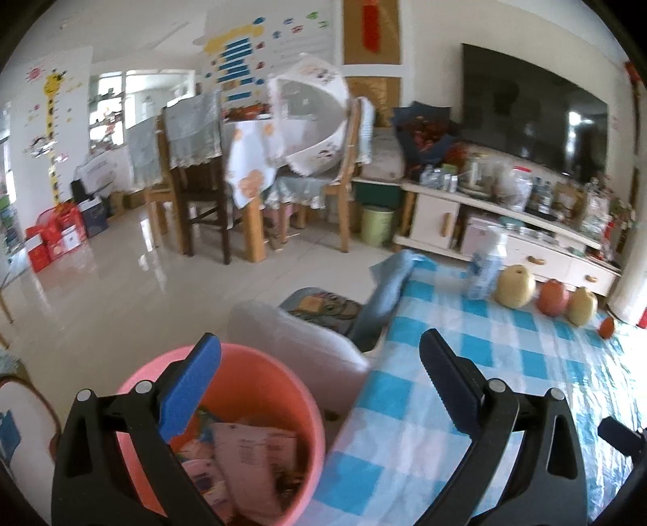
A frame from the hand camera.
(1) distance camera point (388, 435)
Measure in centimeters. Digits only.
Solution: 19.7
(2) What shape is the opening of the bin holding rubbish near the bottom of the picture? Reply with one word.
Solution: Round
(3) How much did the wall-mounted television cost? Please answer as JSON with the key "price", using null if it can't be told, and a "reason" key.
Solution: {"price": null, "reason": "The photo doesn't show what the television cost."}
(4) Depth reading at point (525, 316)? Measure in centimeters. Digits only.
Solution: 33.8
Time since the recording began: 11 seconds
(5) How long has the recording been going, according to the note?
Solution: 11 seconds
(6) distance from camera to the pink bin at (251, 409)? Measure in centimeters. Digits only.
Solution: 26.0
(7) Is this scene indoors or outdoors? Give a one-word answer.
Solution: Indoors
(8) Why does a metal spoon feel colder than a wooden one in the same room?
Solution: Metal conducts heat away from your hand faster than wood does.
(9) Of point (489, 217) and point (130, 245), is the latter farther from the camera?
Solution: yes
